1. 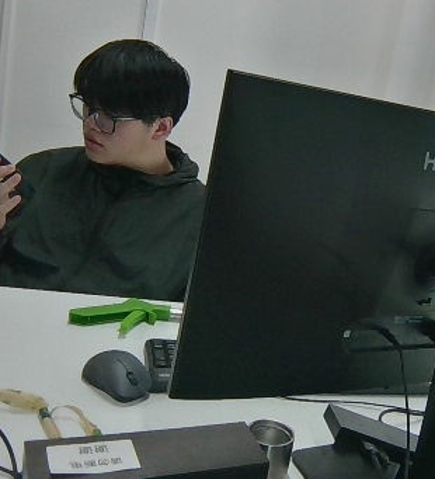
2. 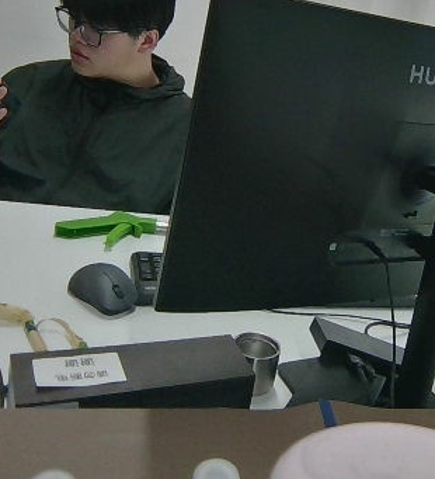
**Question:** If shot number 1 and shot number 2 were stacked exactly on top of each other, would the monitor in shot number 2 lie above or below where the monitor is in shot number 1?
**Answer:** above

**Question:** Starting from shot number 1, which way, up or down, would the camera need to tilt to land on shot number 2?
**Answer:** down

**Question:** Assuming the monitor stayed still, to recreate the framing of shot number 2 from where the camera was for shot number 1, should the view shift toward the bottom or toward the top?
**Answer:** toward the bottom

